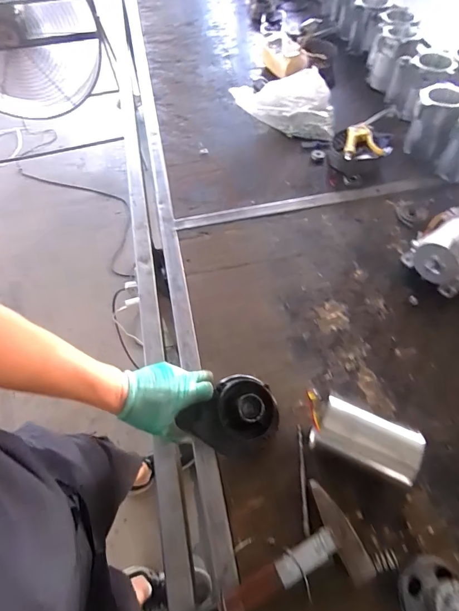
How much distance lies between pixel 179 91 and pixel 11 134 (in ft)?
5.62

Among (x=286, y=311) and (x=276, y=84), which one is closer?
(x=286, y=311)

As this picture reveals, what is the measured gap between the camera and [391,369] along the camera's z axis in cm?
61.0

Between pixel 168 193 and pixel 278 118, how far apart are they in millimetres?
382

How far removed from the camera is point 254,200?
822 millimetres

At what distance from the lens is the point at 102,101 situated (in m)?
2.11

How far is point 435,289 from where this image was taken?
68.3 centimetres

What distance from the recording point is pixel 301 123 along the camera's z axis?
3.052ft

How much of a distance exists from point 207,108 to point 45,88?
132.1 cm

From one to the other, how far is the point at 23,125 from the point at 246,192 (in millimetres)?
2064

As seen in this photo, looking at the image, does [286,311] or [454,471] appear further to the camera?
[286,311]

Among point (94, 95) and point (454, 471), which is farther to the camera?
point (94, 95)

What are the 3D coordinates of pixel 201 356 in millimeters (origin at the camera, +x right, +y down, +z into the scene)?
(-52, 95, 633)

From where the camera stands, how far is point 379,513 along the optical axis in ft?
1.70

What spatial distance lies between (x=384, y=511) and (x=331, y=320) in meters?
0.32

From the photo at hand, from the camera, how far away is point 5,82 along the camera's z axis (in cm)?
181.6

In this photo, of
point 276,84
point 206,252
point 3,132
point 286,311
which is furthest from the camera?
point 3,132

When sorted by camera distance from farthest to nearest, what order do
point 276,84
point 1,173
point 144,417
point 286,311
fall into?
point 1,173 → point 276,84 → point 286,311 → point 144,417

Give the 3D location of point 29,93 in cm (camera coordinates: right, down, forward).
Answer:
(-107.9, -114.5, 185.8)

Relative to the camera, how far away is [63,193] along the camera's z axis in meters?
1.96

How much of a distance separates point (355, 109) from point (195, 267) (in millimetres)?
783

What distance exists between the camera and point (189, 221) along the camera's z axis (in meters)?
0.80

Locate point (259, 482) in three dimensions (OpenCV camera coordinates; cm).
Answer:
(4.6, 27.3, 53.3)
